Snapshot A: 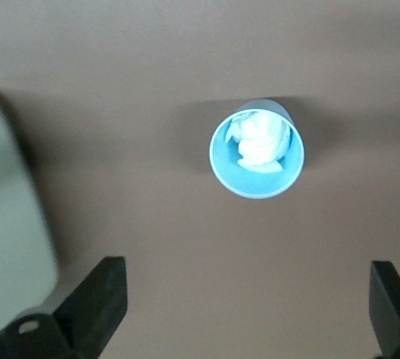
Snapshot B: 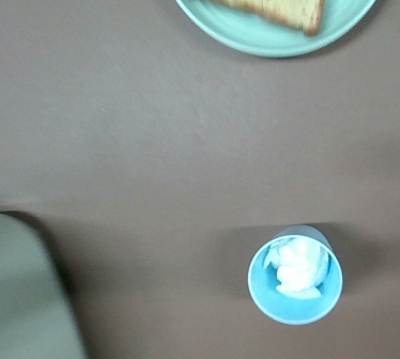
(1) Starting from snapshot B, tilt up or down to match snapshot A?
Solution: down
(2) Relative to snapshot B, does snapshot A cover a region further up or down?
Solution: down
